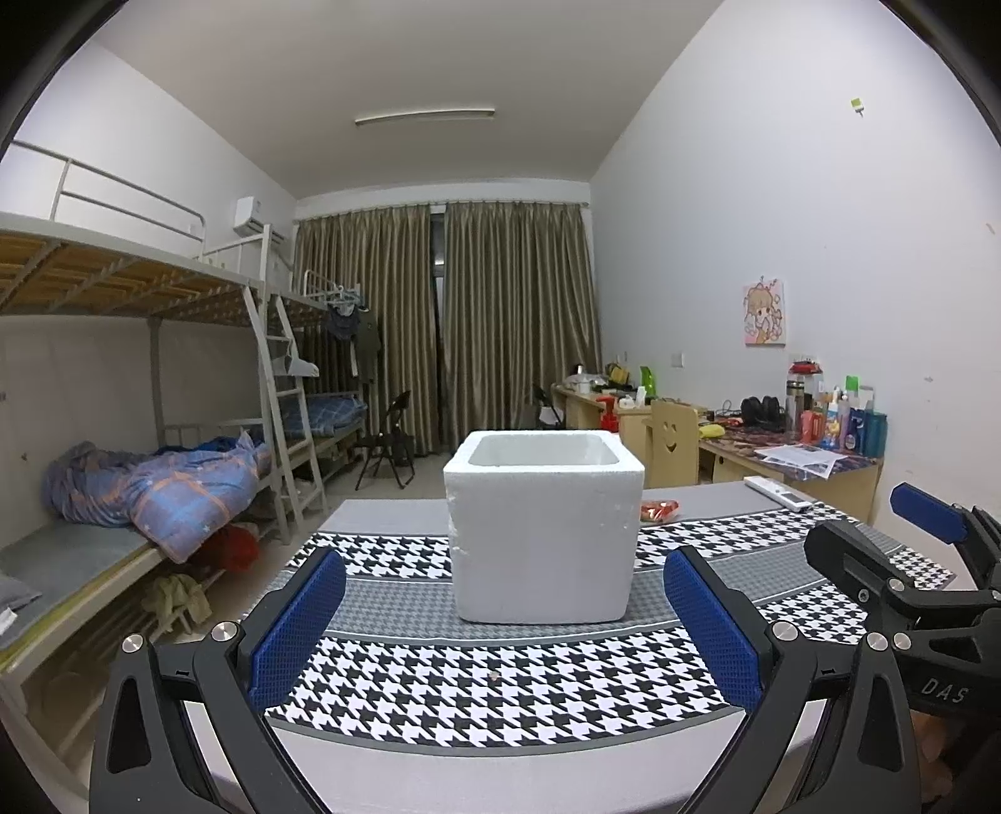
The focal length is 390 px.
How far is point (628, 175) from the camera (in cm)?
268.1
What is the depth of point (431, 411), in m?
4.044
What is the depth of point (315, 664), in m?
0.274
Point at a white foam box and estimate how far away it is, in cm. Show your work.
Position in the image: (543, 510)
Opposite edges: (450, 527), (637, 527)
Size in pixels = 637 − 450 = 187 px
Actual size ≈ 16.7 cm
Distance = focal length × actual size / size in pixels = 390 × 16.7 / 187 = 34.8 cm
